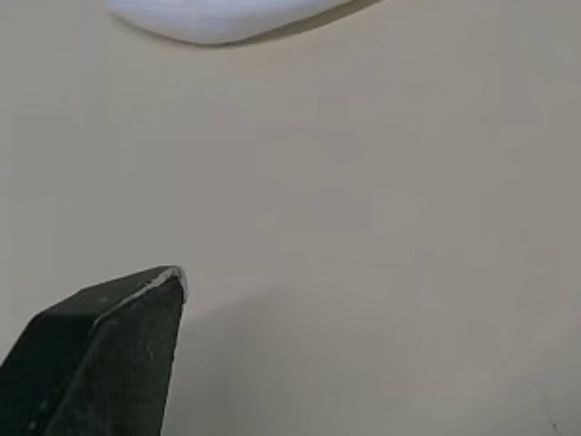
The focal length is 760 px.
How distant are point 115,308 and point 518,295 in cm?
5.7

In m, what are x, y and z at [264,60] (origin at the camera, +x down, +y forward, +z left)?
(-0.033, 0.161, 0.005)

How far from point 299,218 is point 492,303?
0.04m

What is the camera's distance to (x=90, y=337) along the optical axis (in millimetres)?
74

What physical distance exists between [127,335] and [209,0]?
4.16 inches

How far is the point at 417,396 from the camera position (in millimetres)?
101

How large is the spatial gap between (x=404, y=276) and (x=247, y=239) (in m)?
0.03

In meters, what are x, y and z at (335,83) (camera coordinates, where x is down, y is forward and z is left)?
(-0.027, 0.151, -0.009)

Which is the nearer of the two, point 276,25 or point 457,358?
point 457,358

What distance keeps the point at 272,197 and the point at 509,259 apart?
43 mm

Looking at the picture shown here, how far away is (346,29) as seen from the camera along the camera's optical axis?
162mm

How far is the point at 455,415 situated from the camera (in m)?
0.10

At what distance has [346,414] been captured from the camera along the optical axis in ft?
0.34

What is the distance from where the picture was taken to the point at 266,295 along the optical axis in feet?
0.39

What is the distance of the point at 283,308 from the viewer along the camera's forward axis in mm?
115

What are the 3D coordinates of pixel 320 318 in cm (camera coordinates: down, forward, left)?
(1.5, 11.3, -0.4)

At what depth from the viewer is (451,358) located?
0.10 metres

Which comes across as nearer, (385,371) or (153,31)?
(385,371)

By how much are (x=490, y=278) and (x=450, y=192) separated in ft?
0.06

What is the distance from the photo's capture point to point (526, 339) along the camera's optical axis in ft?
0.34
